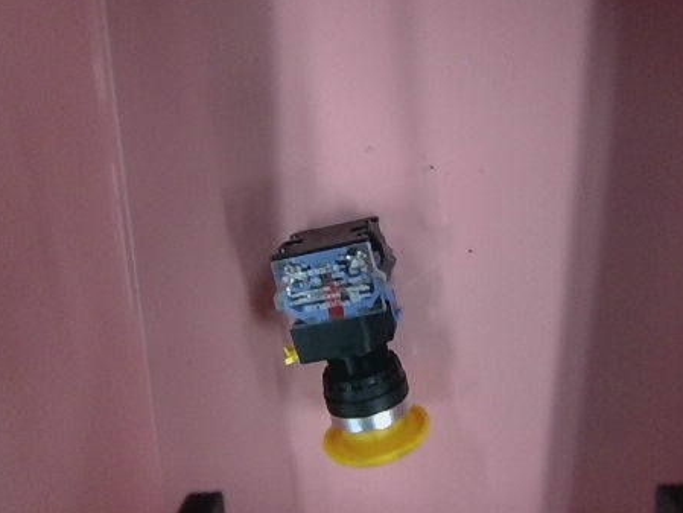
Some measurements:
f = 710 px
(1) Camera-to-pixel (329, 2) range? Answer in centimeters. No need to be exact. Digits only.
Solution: 22
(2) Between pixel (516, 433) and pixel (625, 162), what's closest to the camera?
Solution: pixel (625, 162)
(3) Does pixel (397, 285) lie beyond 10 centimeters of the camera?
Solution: yep
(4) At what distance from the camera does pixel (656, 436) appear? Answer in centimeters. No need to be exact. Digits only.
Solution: 25
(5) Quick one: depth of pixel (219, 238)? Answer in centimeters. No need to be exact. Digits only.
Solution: 25
